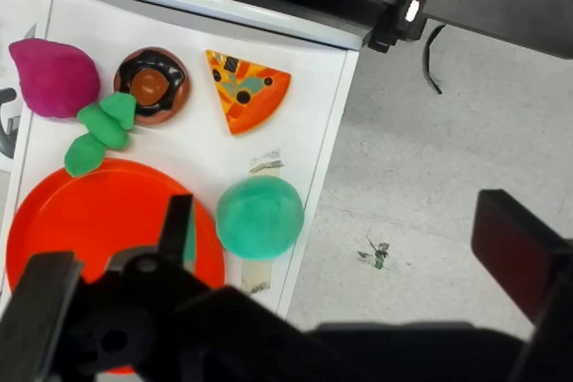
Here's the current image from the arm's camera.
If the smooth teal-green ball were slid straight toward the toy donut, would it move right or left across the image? Left
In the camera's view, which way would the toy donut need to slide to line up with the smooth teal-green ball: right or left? Right
